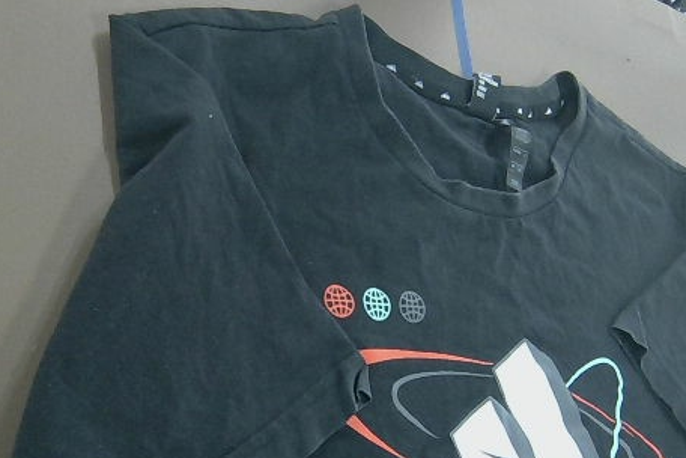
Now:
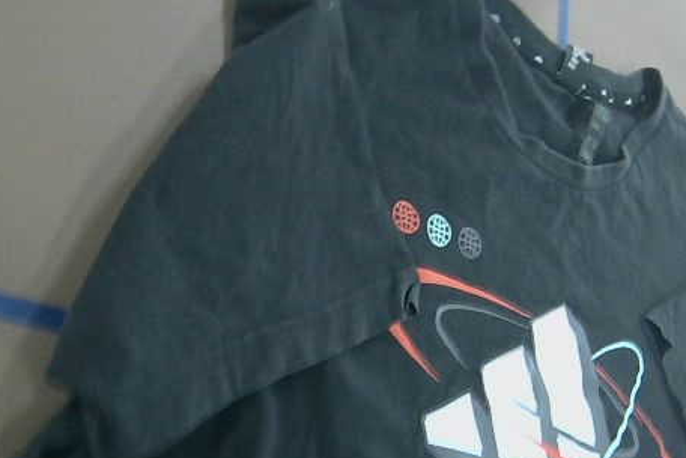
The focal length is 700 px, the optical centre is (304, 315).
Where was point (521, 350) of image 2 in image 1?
[489, 401]
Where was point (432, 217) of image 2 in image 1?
[367, 292]
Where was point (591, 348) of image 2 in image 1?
[564, 376]
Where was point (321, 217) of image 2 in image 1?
[247, 332]
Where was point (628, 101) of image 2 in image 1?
[547, 111]
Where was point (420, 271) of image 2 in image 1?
[365, 353]
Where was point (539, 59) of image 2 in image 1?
[446, 96]
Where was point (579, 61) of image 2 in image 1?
[488, 87]
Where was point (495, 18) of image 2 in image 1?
[391, 68]
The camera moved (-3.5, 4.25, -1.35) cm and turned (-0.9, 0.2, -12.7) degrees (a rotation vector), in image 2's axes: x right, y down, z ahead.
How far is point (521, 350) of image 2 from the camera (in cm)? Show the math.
Same point in image 1: (489, 401)
Lens distortion: small
Without the rotation = (489, 401) rotated by (0.9, -0.2, 12.7) degrees = (464, 428)
Shift in y = 428 − 350 = 78 px
Pixels from centre = 428 − 315 = 113 px
Depth = (focal length × move down − pixels from centre × move ahead) / shift = (700 × 4.25 − 113 × (-1.35)) / 78 = (2975 − (-152.55)) / 78 = 3127.55 / 78 = 40.1 cm
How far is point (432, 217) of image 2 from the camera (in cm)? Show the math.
Same point in image 1: (367, 292)
Lens distortion: small
Without the rotation = (367, 292) rotated by (0.9, -0.2, 12.7) degrees = (369, 295)
Shift in y = 295 − 217 = 78 px
Pixels from centre = 295 − 315 = -20 px
Depth = (focal length × move down − pixels from centre × move ahead) / shift = (700 × 4.25 − (-20) × (-1.35)) / 78 = (2975 − 27) / 78 = 2948 / 78 = 37.8 cm
